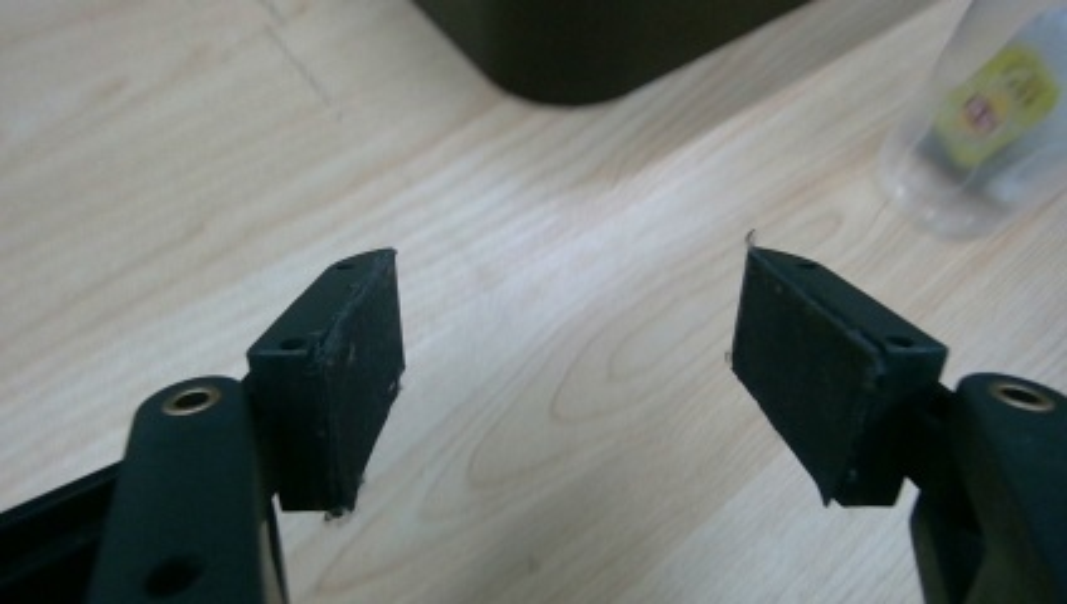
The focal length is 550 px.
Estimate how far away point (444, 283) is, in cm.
18.1
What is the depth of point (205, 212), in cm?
19.4
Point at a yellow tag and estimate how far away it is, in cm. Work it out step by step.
Location: (1005, 99)
Edge pixels: (972, 76), (1017, 137)
Apparent size = √((1017 - 972)² + (137 - 76)²) = 76 px
True size ≈ 2.2 cm
Distance = focal length · true size / apparent size = 550 · 2.2 / 76 = 15.9 cm
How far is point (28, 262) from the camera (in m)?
0.185
